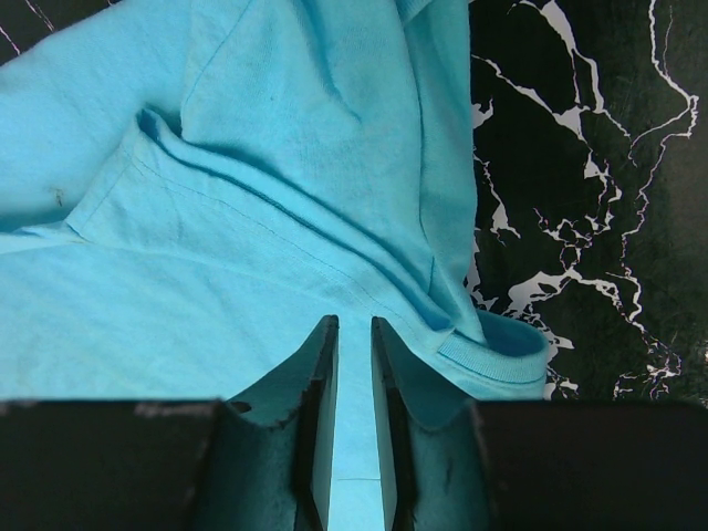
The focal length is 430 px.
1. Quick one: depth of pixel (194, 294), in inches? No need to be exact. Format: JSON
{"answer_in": 9}
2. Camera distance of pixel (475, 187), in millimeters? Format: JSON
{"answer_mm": 162}
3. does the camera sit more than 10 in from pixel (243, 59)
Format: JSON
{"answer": false}
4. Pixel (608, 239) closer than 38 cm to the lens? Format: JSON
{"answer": true}
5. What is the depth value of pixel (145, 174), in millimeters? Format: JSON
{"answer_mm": 186}
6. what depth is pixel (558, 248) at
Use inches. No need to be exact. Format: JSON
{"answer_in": 7}
